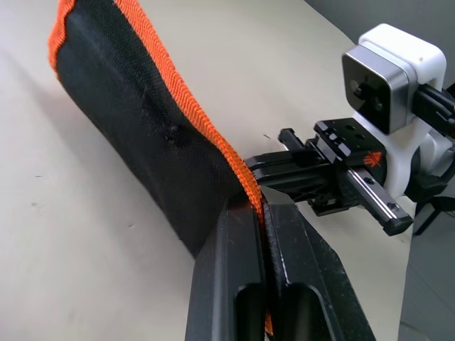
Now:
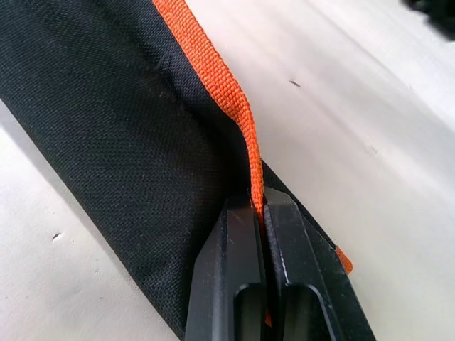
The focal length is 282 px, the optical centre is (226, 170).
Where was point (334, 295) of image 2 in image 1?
on the gripper
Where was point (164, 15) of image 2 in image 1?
[180, 105]
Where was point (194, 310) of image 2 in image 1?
on the gripper
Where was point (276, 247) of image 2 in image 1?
on the gripper
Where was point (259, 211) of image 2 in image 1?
on the gripper
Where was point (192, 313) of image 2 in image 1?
on the gripper
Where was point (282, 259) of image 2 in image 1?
on the gripper
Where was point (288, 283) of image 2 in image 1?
on the gripper
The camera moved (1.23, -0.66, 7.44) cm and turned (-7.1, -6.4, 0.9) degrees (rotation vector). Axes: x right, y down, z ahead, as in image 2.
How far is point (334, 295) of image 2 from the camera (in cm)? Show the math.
Match in image 1: it moves with the camera, so can't triangulate
Depth by eye ≈ 5.7 cm
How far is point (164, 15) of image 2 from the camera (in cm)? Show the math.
Match in image 1: (180, 105)
Lens distortion: small
Corrected for the turn = (180, 105) rotated by (7.1, 6.4, -0.9) degrees = (210, 68)
Shift in y = 68 - 15 = 53 px
Pixels from centre = 68 - 170 = -102 px
Depth = (focal length × move down - pixels from centre × move ahead) / shift = (282 × (-0.66) - (-102) × 7.44) / 53 = (-186.12 - (-758.88)) / 53 = 572.76 / 53 = 10.8 cm
